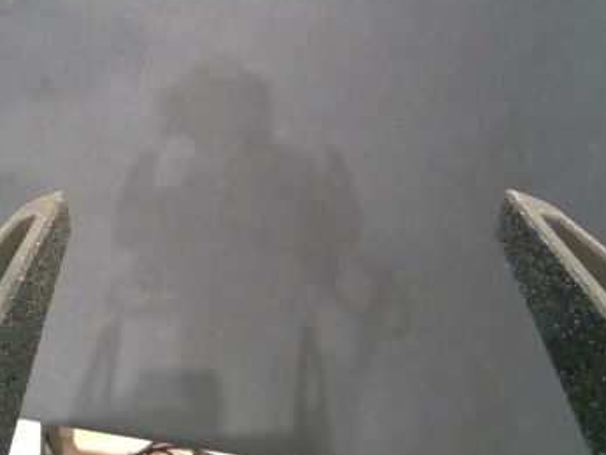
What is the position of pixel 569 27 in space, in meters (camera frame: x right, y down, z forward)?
(0.166, -0.126, 0.383)

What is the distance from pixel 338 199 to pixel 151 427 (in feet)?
0.513

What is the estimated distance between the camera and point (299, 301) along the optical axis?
307mm

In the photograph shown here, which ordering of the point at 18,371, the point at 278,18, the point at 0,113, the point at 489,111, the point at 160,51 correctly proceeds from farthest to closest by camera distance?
1. the point at 489,111
2. the point at 278,18
3. the point at 160,51
4. the point at 0,113
5. the point at 18,371

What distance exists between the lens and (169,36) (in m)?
0.317

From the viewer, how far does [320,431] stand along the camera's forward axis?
0.975 ft

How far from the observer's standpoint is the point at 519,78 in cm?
36.6

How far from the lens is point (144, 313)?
0.285m

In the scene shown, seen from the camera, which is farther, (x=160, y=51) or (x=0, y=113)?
(x=160, y=51)

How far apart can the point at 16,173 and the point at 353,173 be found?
183mm

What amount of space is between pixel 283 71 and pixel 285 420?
0.193 metres

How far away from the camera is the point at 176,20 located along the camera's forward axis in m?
0.319

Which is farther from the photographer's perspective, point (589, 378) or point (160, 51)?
point (160, 51)

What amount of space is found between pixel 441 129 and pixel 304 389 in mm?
170

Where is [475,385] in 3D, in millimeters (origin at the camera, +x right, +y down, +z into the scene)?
(92, 86, 323)

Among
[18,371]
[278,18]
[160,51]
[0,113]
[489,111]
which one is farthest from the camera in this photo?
[489,111]

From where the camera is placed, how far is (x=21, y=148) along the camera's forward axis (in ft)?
0.933

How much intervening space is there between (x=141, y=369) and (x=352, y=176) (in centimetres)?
15.6

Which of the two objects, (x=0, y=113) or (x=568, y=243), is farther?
(x=0, y=113)

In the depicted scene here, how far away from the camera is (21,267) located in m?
0.093

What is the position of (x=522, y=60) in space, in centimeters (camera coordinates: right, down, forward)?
(13.2, -10.2, 36.9)

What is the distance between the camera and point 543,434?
0.328 m

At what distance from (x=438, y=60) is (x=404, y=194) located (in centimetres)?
8.7
